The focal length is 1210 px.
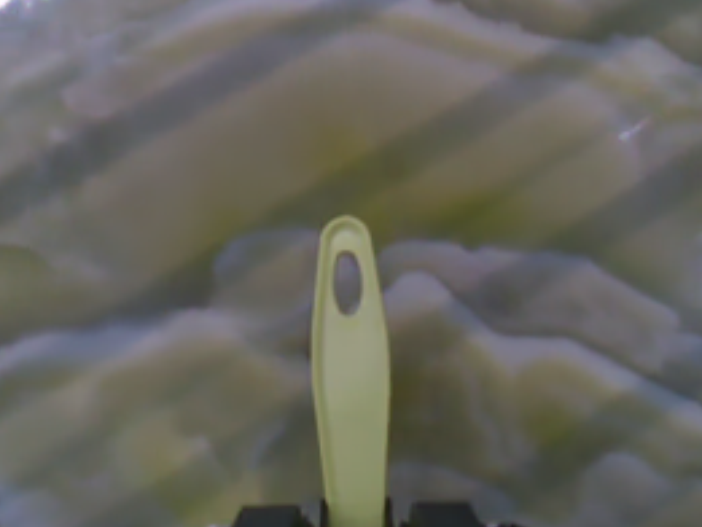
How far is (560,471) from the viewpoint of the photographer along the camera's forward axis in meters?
0.283

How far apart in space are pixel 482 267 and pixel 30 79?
11.7 cm

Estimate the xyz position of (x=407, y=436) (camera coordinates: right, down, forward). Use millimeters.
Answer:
(13, 40, 283)

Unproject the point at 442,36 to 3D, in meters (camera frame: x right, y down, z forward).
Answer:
(0.023, -0.056, 0.298)

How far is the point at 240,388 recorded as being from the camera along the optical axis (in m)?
0.283

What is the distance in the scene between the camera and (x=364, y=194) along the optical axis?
0.955 feet

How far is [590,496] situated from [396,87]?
0.107 meters

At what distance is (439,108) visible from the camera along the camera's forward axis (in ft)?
0.968

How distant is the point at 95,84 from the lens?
11.50 inches

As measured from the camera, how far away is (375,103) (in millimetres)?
295

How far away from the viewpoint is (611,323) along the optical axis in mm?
289

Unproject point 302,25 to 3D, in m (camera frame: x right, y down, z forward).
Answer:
(-0.012, -0.059, 0.297)

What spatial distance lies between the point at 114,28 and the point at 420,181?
0.084 m

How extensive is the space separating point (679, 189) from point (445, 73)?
64 millimetres

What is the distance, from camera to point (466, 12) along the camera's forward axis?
11.77 inches

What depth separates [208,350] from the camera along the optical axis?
0.284 m

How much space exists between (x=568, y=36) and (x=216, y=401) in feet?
0.407

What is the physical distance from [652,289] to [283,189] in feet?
0.300
